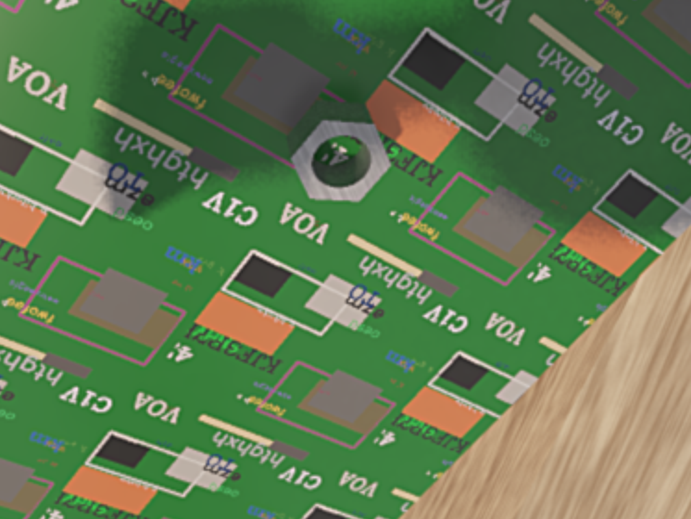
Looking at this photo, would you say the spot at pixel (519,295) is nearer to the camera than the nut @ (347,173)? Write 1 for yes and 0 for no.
0

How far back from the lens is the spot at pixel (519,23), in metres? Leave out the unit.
0.167

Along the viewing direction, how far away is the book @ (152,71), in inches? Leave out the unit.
6.4

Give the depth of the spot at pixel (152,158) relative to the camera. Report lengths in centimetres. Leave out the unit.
17.2

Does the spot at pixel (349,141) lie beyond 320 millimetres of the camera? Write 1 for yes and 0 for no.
0

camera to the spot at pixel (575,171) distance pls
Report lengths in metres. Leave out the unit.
0.188

